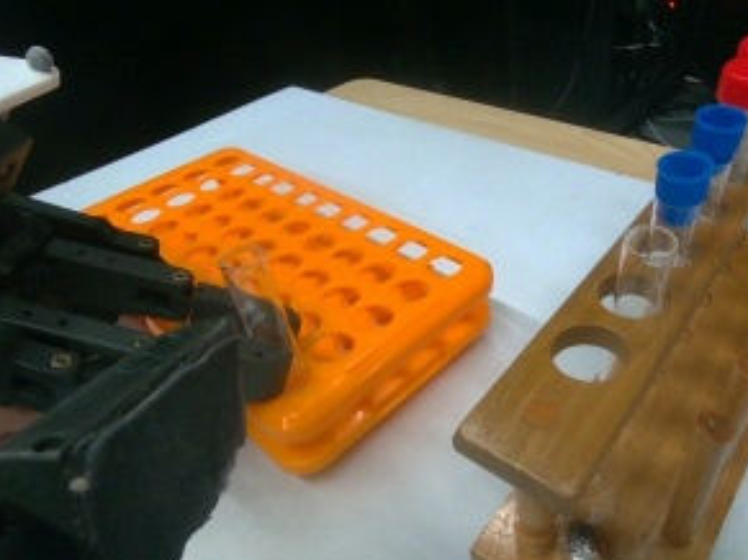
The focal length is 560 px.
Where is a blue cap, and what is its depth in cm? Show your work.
Pixel: (721, 119)
Edges: (694, 125), (738, 140)
Size in the image = √((738 - 694)² + (140 - 125)²) = 46 px
Real size ≈ 1.4 cm
Depth = focal length · real size / size in the image = 560 · 1.4 / 46 = 17.0 cm
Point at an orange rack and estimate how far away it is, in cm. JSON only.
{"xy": [384, 288], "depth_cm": 25.2}
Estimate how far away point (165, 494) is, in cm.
6.7
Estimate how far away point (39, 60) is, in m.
0.167
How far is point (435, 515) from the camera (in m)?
0.219
